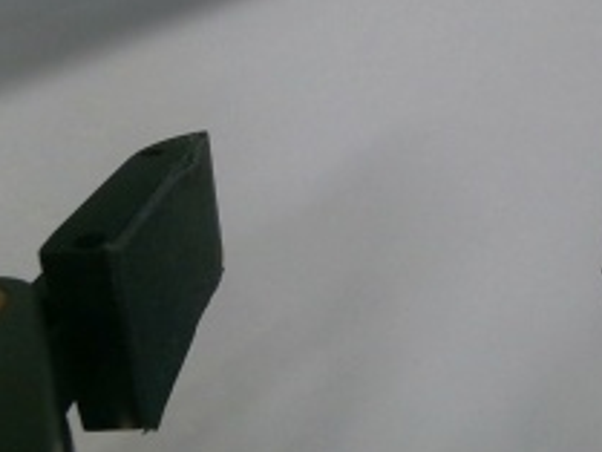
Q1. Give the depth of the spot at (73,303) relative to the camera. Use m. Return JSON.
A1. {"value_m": 0.078}

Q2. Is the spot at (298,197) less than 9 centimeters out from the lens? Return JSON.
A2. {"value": false}

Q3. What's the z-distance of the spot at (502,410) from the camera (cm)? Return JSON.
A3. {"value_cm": 16.0}

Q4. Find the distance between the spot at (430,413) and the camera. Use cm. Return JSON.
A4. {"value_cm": 15.7}

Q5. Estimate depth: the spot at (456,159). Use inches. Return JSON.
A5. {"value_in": 7.5}

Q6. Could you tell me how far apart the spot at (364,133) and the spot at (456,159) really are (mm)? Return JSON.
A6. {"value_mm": 30}

